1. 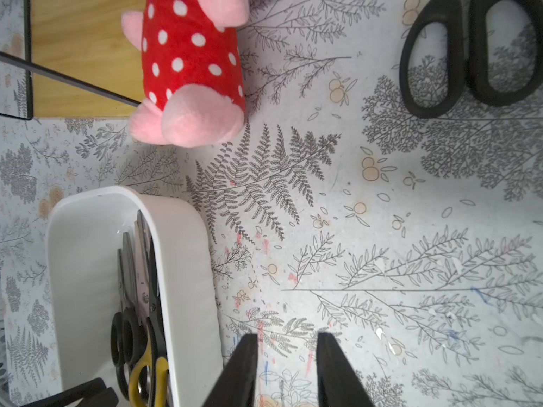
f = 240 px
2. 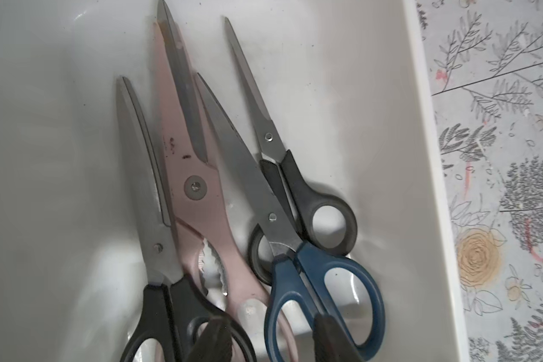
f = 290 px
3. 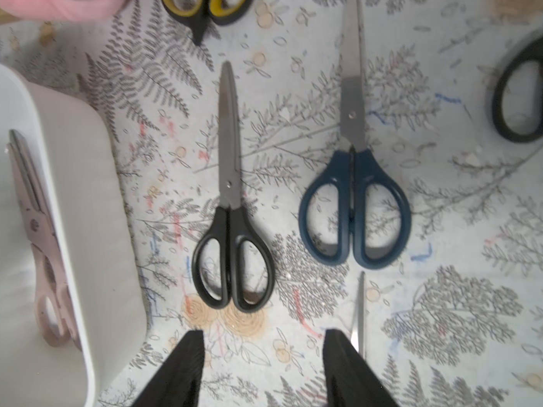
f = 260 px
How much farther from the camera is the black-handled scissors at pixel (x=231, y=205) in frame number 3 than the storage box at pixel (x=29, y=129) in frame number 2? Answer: 72 mm
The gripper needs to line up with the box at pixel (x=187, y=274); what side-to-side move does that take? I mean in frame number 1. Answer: left 82 mm
